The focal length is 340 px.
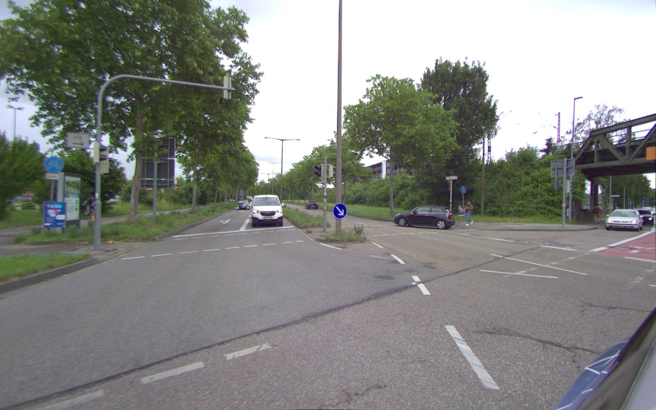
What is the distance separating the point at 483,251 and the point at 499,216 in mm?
23212

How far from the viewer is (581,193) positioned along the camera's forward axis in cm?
3017

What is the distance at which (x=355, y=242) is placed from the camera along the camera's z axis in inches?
488

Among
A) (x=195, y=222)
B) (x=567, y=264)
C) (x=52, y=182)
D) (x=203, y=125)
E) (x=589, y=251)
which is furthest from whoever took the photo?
(x=203, y=125)

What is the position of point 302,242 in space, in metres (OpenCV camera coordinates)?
(-0.75, 1.44, 12.18)

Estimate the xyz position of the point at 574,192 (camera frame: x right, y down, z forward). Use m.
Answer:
(21.00, -0.73, 28.35)

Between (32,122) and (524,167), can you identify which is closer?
(32,122)

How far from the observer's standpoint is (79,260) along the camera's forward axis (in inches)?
306

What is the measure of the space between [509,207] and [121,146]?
31.3 metres

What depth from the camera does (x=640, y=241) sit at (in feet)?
49.4

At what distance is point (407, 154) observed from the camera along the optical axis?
91.5 feet

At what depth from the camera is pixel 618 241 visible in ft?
49.3

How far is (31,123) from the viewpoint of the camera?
565 inches

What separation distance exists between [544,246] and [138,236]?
15.2 m

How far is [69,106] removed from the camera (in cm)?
1542

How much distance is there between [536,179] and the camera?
33009 mm

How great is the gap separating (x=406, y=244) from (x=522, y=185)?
27697 mm

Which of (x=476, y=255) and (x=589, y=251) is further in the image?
(x=589, y=251)

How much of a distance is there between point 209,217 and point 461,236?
65.0ft

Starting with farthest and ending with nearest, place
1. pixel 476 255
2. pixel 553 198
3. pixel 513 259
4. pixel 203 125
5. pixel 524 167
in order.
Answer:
pixel 524 167, pixel 553 198, pixel 203 125, pixel 476 255, pixel 513 259

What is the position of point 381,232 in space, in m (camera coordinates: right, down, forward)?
(2.94, 1.52, 17.23)

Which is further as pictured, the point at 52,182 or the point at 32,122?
the point at 32,122

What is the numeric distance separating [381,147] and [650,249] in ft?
74.2
